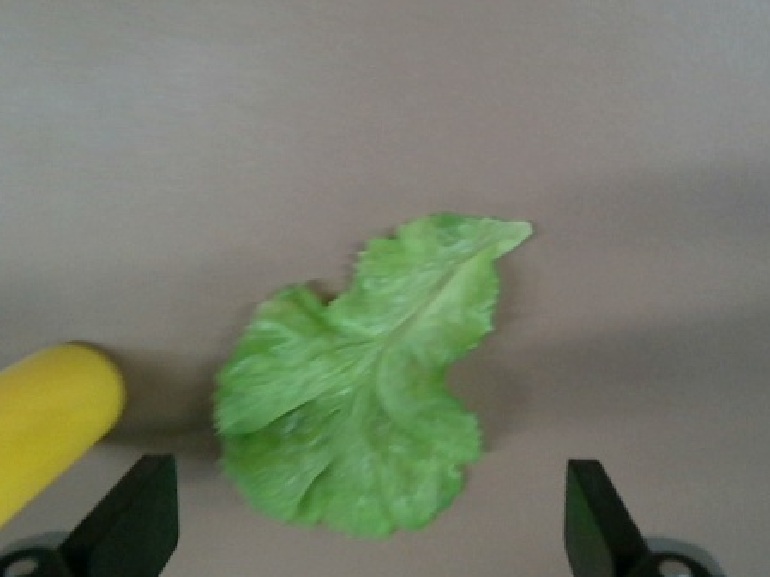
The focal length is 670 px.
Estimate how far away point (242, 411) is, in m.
0.280
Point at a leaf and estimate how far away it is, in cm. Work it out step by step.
Location: (345, 435)
Edge pixels: (325, 523), (389, 238)
Size in pixels = √((389 - 325)² + (523 - 238)²) = 292 px
Physical size ≈ 13.6 cm
Depth = focal length × physical size / size in pixels = 670 × 13.6 / 292 = 31.2 cm
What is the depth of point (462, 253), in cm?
27.8
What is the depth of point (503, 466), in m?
0.300
